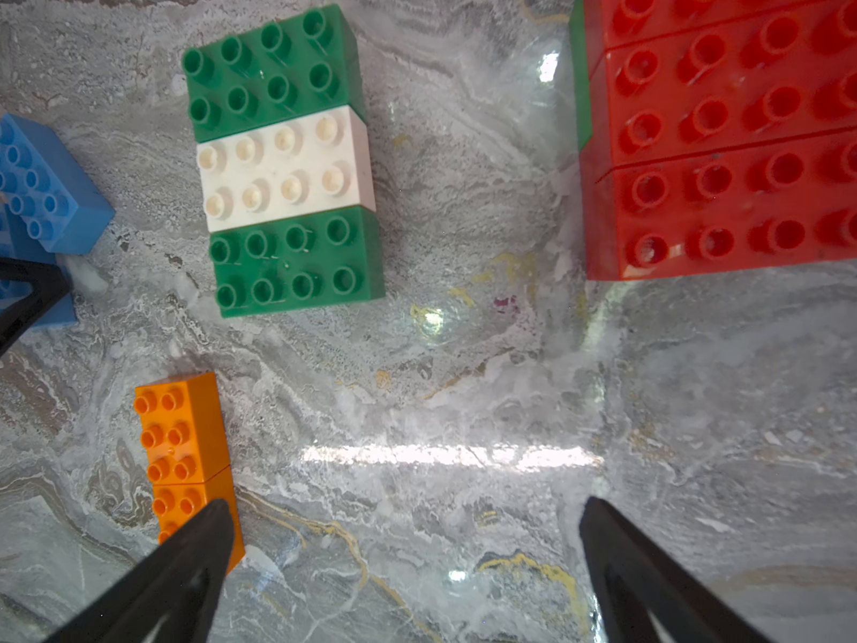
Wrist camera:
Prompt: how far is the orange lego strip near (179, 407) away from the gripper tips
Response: About 13.6 cm from the orange lego strip near (179, 407).

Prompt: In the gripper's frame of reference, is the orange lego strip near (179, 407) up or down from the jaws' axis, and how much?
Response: The TCP, moving up or down in gripper coordinates to center on the orange lego strip near (179, 407), needs to go 2.8 cm down.

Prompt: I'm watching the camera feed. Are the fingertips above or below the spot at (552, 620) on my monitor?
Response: The fingertips appear above the spot at (552, 620) in the shot.

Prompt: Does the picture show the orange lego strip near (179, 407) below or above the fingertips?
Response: In the picture, the orange lego strip near (179, 407) is above the fingertips.

